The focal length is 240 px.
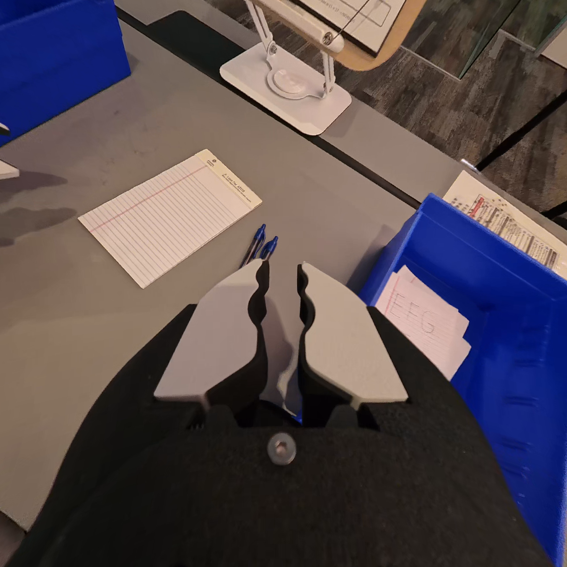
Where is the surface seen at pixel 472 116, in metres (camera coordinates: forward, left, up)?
(1.835, -1.457, 1.286)

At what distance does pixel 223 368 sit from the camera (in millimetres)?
69

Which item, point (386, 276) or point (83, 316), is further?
point (83, 316)

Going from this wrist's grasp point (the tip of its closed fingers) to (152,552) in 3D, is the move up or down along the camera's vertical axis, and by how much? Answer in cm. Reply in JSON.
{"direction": "down", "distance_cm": 5.2}

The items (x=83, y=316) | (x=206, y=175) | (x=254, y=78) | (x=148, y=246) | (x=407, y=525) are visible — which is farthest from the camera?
(x=254, y=78)

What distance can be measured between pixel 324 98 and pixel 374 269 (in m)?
0.368

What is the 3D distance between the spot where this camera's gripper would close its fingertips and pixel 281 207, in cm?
24.6

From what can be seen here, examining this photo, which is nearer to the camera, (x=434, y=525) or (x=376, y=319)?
(x=434, y=525)

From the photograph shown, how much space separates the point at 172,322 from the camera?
0.277 ft

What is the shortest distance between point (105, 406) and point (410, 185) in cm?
50.7

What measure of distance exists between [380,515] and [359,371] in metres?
0.032

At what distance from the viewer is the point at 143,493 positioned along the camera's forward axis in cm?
4.2

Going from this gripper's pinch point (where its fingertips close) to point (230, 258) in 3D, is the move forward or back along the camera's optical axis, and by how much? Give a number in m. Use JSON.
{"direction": "forward", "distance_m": 0.179}

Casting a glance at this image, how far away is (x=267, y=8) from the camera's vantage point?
0.309m

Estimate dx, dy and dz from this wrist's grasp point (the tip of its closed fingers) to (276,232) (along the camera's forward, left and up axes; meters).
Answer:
(0.205, 0.010, 0.065)

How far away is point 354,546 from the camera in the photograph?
0.037 metres

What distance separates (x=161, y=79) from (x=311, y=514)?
575 mm

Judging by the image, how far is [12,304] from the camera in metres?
0.257

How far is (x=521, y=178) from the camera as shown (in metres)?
1.671

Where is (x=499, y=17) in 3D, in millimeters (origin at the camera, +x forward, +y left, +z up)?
(2557, -2325, 2861)

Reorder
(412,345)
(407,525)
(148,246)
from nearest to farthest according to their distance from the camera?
(407,525), (412,345), (148,246)

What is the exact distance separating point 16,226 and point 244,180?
28.8 cm

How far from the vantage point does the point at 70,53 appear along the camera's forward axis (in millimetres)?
313

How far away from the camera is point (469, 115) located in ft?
6.020

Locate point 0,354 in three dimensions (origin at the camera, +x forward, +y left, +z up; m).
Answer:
(0.241, 0.286, -0.072)

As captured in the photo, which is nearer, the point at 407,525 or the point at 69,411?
the point at 407,525

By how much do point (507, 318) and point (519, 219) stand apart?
0.812 ft
